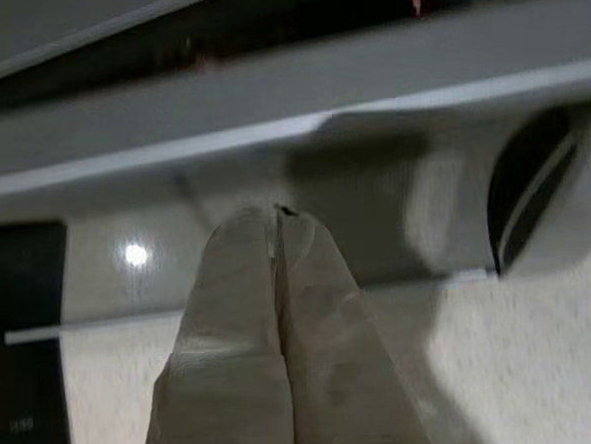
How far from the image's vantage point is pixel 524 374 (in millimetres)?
433

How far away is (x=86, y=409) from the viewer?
475 mm

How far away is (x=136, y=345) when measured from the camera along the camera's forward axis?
48.2cm

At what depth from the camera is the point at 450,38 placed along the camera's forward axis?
20.5 centimetres

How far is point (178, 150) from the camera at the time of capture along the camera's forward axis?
21.2cm

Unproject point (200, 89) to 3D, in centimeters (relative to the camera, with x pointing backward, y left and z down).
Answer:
(-21.3, 3.2, -4.3)

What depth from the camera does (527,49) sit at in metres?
0.201

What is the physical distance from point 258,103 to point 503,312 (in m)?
0.296

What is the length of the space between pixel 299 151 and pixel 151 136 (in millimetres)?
50

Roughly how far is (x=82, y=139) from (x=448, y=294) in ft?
1.009

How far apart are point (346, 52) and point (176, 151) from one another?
2.43 inches

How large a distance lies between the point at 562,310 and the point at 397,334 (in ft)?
0.345

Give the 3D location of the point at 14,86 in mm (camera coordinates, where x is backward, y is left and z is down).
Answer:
(-226, 102, -49)

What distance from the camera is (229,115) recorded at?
210mm

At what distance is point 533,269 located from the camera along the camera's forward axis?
0.430 m

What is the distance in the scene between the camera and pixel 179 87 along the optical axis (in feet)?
0.703

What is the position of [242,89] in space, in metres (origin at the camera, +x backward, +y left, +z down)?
(-0.211, 0.018, -0.042)

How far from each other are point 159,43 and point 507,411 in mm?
330
